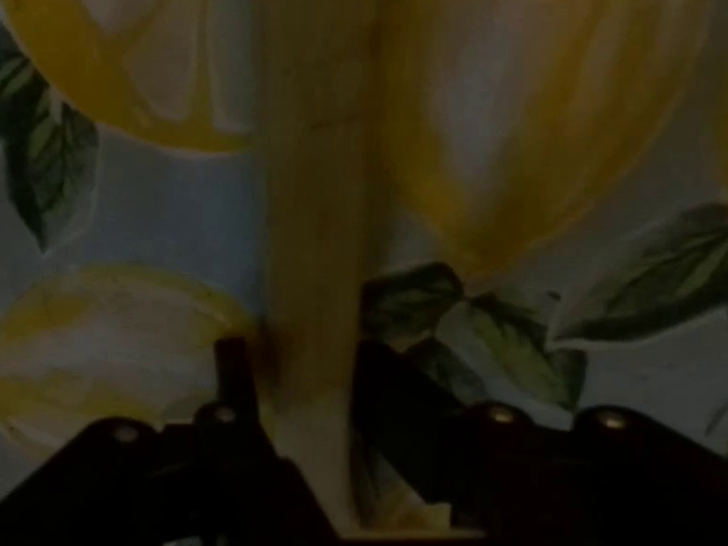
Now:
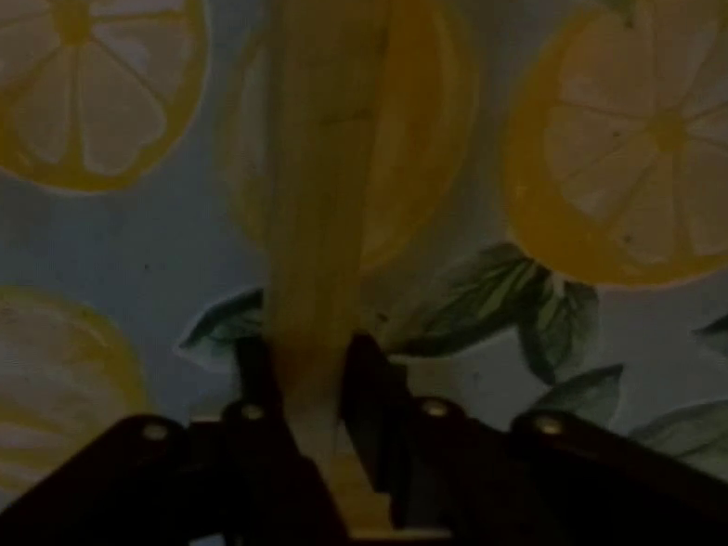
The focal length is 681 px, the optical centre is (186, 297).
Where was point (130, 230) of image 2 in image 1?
[265, 197]
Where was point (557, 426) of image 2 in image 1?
on the gripper
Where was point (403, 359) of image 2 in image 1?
[582, 345]
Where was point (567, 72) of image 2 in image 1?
out of view
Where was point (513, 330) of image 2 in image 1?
[723, 309]
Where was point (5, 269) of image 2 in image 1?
[118, 247]
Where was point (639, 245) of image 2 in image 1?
out of view
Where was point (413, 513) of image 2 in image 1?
on the gripper
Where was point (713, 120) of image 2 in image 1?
out of view
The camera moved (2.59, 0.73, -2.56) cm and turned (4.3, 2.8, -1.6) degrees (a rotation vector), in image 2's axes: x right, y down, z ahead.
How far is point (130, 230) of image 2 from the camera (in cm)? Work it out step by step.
Match in image 1: (265, 197)
Lens distortion: small
With the camera's turn undone = (265, 197) rotated by (-4.3, -2.8, 1.6) degrees = (233, 251)
Shift in x = 233 - 130 = 103 px
Pixels from centre = 233 - 186 = 47 px
Depth = (focal length · move right - pixels from centre · move ahead) / shift = (681 · 2.59 - 47 · (-2.56)) / 103 = (1763.79 - (-120.32)) / 103 = 1884.11 / 103 = 18.3 cm
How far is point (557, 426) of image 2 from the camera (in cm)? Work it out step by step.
Match in image 1: it moves with the camera, so can't triangulate
Depth by eye ≈ 11.9 cm
